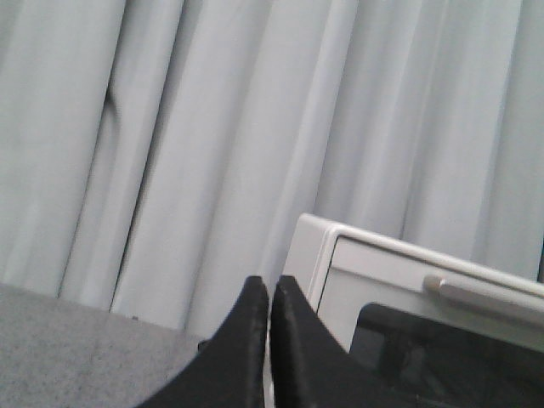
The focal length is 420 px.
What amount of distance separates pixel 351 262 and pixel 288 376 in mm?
274

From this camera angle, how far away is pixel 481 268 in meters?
0.345

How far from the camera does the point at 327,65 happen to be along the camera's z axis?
642 mm

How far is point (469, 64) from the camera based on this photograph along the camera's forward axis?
0.665m

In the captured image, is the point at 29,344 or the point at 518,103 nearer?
the point at 29,344

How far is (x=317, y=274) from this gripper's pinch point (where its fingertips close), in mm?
222

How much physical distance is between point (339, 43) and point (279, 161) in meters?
0.205

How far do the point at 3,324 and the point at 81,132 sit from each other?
271 millimetres

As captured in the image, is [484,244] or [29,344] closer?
[29,344]

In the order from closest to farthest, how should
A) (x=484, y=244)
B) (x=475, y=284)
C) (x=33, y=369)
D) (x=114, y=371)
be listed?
(x=475, y=284), (x=33, y=369), (x=114, y=371), (x=484, y=244)

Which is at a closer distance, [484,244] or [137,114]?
[137,114]

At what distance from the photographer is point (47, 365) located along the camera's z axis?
1.337 feet

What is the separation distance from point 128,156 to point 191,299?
22.9 cm

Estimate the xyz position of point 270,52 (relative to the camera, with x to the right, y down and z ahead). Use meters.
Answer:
(-0.003, -0.207, 0.646)

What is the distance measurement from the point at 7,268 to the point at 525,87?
0.839 meters

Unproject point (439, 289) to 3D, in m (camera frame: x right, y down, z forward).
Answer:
(0.134, 0.082, 0.338)

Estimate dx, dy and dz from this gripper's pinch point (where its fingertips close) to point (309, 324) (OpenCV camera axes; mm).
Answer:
(8, -5, -31)

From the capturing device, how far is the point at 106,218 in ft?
1.995

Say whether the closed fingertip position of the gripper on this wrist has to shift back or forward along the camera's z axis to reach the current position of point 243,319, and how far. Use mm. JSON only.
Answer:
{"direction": "back", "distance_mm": 29}

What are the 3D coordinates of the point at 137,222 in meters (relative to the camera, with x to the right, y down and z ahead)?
(-0.198, 0.051, 0.616)

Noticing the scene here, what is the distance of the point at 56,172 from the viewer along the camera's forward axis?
0.601 meters

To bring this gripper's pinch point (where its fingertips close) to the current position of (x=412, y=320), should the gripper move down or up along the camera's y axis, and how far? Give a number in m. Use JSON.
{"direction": "down", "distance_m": 0.077}

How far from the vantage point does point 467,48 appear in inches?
26.26

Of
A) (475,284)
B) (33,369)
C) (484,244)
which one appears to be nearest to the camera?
(475,284)

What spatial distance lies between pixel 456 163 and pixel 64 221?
0.595m

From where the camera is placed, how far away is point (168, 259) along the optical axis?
60.9 cm

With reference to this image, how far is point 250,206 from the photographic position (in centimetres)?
63.3
